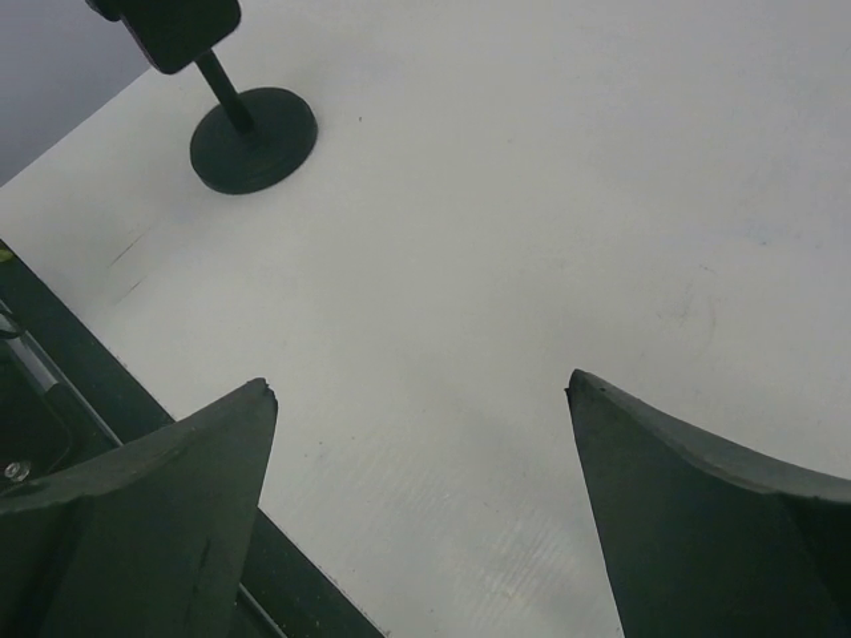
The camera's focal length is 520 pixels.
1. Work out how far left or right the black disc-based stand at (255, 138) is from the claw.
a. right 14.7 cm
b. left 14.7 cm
b. left 14.7 cm
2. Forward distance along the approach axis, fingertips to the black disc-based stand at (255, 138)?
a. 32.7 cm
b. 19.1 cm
a. 32.7 cm
